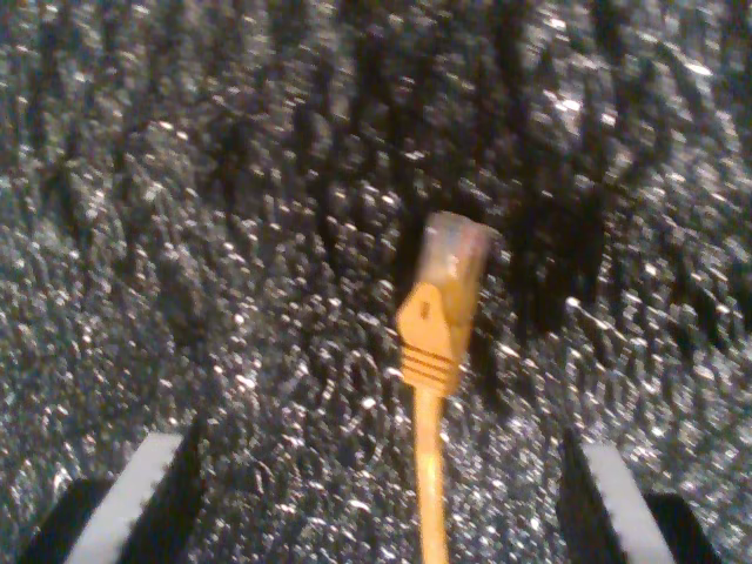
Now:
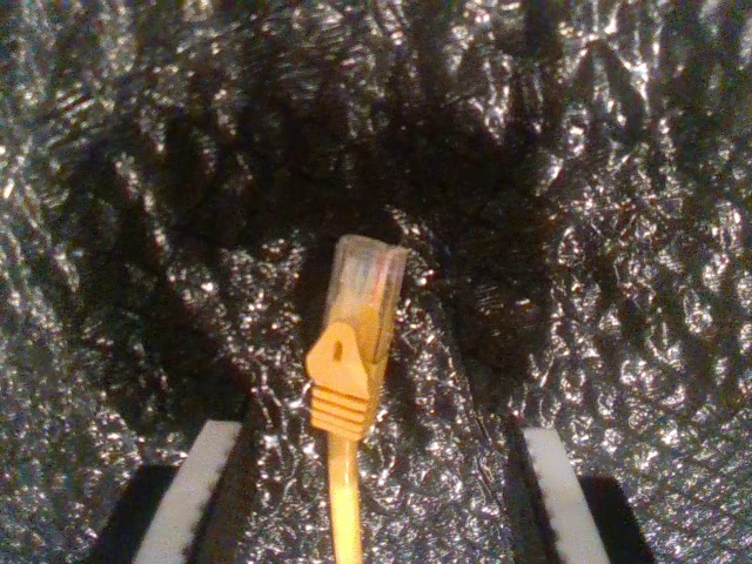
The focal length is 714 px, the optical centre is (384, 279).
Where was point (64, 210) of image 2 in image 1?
[212, 182]
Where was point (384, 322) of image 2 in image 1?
[468, 291]
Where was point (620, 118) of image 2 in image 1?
[686, 112]
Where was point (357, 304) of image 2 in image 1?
[443, 271]
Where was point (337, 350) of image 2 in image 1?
[425, 310]
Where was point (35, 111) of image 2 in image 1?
[197, 100]
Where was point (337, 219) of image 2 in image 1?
[430, 198]
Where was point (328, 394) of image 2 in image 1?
[415, 352]
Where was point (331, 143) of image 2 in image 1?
[426, 131]
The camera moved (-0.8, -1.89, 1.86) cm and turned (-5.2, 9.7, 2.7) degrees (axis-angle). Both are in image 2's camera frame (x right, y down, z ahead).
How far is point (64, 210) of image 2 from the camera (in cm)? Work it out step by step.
Match in image 1: (212, 182)
Lens distortion: small
Corrected for the turn = (212, 182) rotated by (5.2, -9.7, -2.7) degrees = (67, 119)
Parallax in y = 119 - 210 = -91 px
Pixels from centre = 119 - 279 = -160 px
Depth = (focal length * move down - pixels from centre * move ahead) / parallax = (714 * (-1.89) - (-160) * 1.86) / (-91) = (-1349.46 - (-297.6)) / (-91) = -1051.86 / (-91) = 11.6 cm
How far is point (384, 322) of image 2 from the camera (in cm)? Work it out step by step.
Match in image 1: (468, 291)
Lens distortion: small
Corrected for the turn = (468, 291) rotated by (5.2, -9.7, -2.7) degrees = (346, 225)
Parallax in y = 225 - 322 = -97 px
Pixels from centre = 225 - 279 = -54 px
Depth = (focal length * move down - pixels from centre * move ahead) / parallax = (714 * (-1.89) - (-54) * 1.86) / (-97) = (-1349.46 - (-100.44)) / (-97) = -1249.02 / (-97) = 12.9 cm
